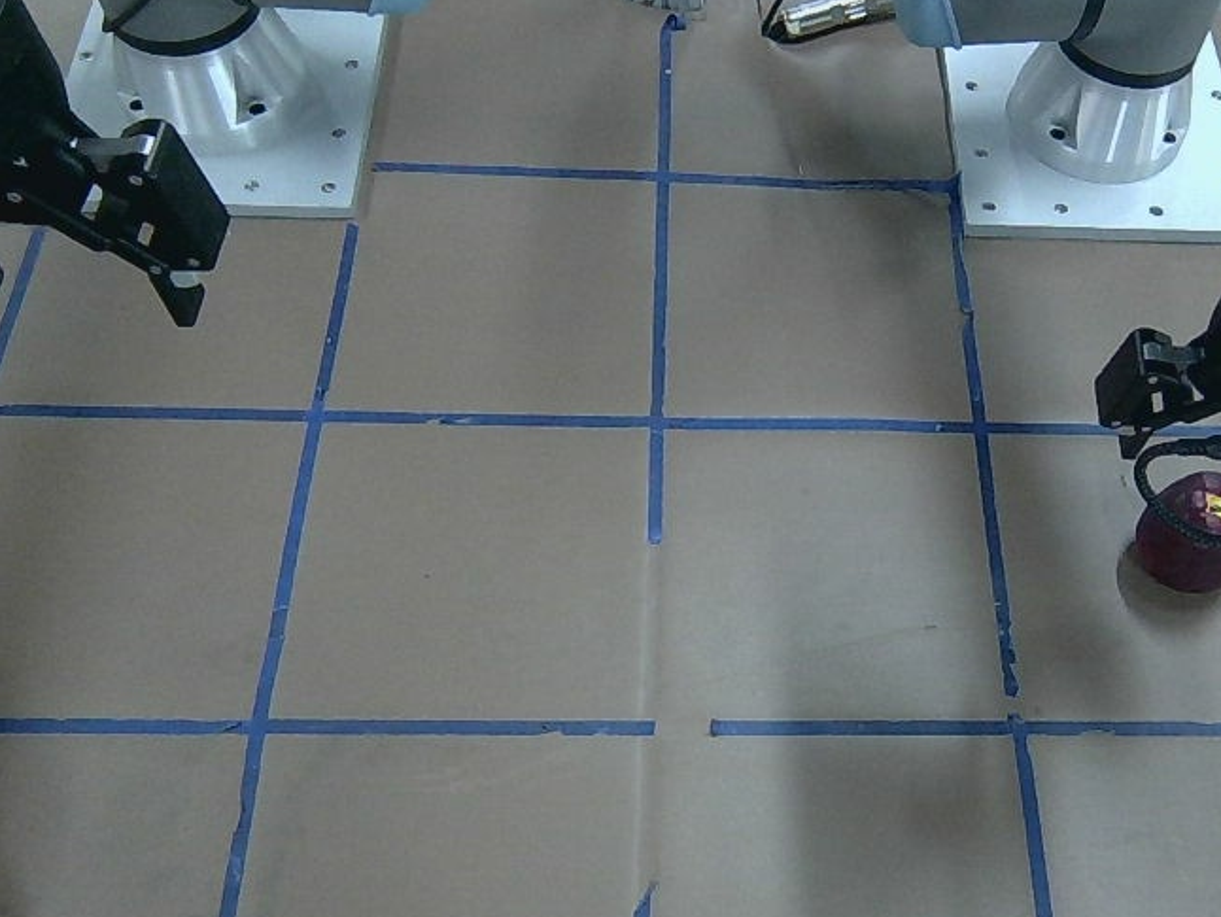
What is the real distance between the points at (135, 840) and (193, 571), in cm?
18.5
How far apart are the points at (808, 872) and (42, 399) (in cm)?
64.5
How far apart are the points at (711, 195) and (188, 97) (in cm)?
41.6
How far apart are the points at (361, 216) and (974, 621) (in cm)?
57.9
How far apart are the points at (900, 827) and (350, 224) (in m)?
0.636
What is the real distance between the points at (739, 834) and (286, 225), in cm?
60.7
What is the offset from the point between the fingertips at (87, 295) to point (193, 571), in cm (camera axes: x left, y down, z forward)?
8.4, 13.2, 30.6
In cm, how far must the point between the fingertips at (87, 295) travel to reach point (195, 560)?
34.6
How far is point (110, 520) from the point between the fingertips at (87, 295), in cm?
36.7
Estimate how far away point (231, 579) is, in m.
0.895
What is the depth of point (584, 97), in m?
1.140
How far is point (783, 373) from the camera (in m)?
0.999
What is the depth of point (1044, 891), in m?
0.810
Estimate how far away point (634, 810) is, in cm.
82.6
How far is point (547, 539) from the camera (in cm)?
91.5
